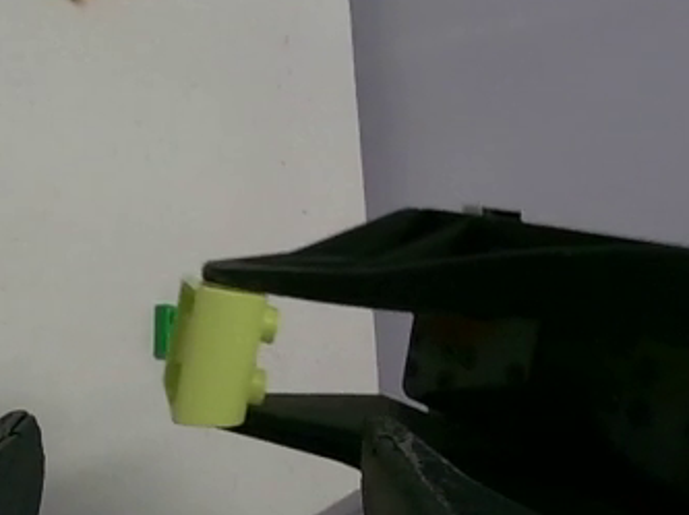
Input: Is the yellow lego at pixel [214, 379] narrow enough to go between the gripper's fingers at their full opening of 1 centimetre? Return a boolean.
Output: false
Input: left or right: which way must the yellow lego at pixel [214, 379] shift to be centred horizontally in the frame?
Output: right
